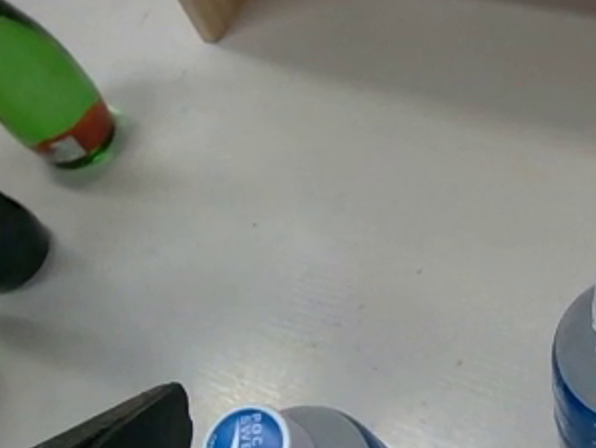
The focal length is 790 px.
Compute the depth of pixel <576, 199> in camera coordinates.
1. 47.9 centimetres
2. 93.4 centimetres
1
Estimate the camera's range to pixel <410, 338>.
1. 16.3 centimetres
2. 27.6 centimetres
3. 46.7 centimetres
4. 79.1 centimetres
3
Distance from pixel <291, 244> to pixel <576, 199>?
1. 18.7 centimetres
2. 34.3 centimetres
1
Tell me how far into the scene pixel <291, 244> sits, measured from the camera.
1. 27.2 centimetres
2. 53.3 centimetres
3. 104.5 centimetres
2
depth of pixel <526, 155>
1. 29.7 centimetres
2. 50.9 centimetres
2
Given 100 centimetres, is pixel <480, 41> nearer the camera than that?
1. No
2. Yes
2
